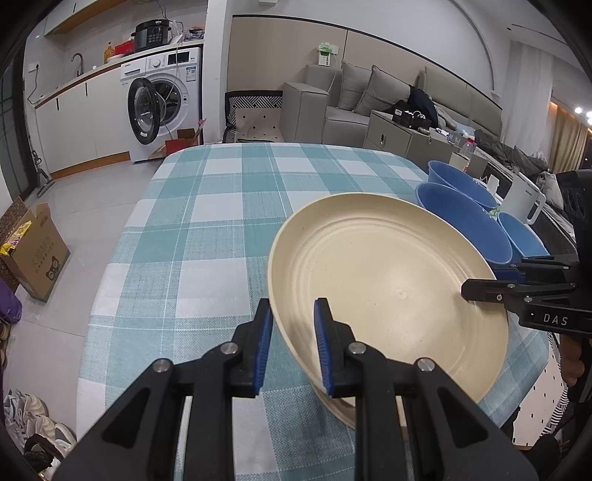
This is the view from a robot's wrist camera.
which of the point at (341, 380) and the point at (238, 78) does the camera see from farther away The point at (238, 78).
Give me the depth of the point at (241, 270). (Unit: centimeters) 24.5cm.
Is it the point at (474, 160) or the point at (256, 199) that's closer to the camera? The point at (256, 199).
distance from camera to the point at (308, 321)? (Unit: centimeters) 13.3cm.
